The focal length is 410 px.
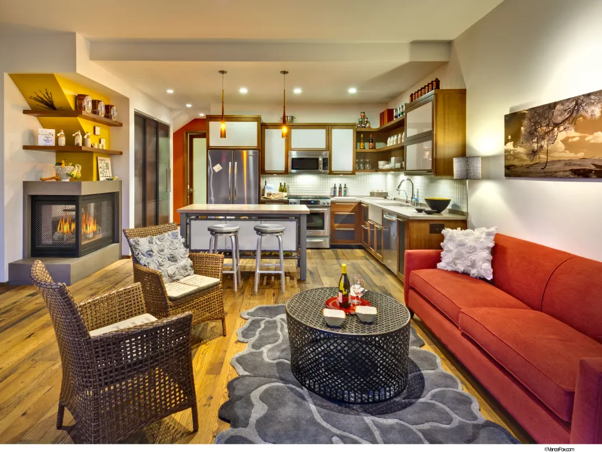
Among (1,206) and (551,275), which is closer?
(551,275)

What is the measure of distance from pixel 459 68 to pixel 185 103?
204 inches

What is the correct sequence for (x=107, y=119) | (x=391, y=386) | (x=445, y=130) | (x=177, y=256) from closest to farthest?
(x=391, y=386) < (x=177, y=256) < (x=445, y=130) < (x=107, y=119)

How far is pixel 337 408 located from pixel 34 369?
1978 millimetres

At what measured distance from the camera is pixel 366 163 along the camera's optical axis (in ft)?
25.8

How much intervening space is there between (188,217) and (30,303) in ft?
5.95

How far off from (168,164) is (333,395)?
687 centimetres

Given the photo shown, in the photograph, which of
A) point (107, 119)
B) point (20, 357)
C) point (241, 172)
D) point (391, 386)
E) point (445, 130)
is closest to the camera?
point (391, 386)

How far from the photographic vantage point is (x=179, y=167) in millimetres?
9561

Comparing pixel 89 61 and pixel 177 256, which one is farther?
pixel 89 61

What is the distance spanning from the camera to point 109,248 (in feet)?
19.1

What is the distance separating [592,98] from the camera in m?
2.60

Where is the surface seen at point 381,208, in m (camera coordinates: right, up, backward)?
(1.13, 0.25, -5.77)

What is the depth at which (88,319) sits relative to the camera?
214 centimetres

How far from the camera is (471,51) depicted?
4.34 meters

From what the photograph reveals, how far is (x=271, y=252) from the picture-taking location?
5413 millimetres

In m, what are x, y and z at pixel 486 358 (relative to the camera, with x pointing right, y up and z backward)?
(1.03, -0.74, -2.28)

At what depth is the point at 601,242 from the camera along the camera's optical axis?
8.54 ft

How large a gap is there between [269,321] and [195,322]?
0.71 m

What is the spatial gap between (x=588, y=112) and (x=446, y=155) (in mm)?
1889

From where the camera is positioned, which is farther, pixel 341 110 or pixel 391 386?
pixel 341 110

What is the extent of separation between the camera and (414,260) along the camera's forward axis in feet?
12.1

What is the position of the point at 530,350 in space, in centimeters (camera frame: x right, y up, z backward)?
(109, -59, -195)
